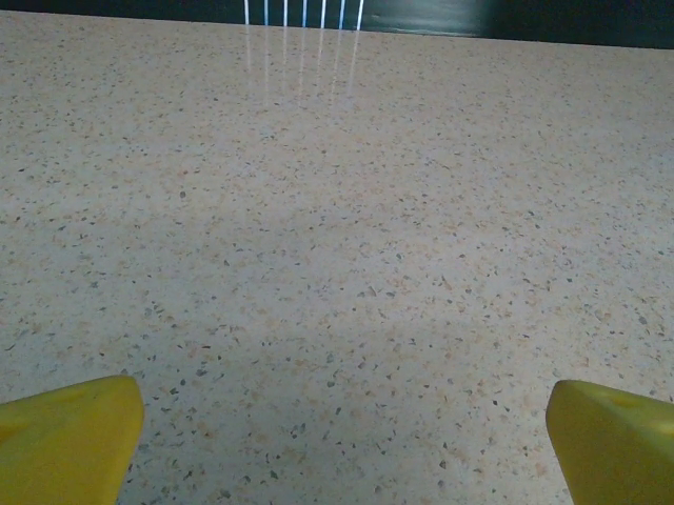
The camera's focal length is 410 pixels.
Camera-wise, the spot at <629, 243> or the spot at <231, 387>, which is closer? Answer in a sentence.
Of the spot at <629, 243> and the spot at <231, 387>, the shallower in depth is the spot at <231, 387>.

I need to know which is nearer the camera, the spot at <191, 71> or the spot at <574, 17>. Answer in a sentence.
Between the spot at <191, 71> and the spot at <574, 17>, the lens is nearest to the spot at <191, 71>.

How far off is the spot at <629, 243> from the spot at <574, 17>? Tell me briefly.
Straight-line distance, the spot at <574, 17> to the spot at <629, 243>: 0.324m.

I want the one farther from the camera, the spot at <533, 149> or the spot at <665, 334>. Answer in a sentence.
Comparing the spot at <665, 334> and the spot at <533, 149>, the more distant object is the spot at <533, 149>.

Say the depth of the spot at <237, 101>. Answer in a sentence.
The spot at <237, 101> has a depth from the camera of 0.306m.

Please give distance of the spot at <231, 387> from the spot at <237, 101>. Answer in a sentence.
The direct distance between the spot at <231, 387> and the spot at <237, 101> works out to 0.221m.

Now find how far the spot at <533, 149> is from the spot at <665, 334>. Answer in a sentence.
Between the spot at <665, 334> and the spot at <533, 149>, the distance is 0.156m.

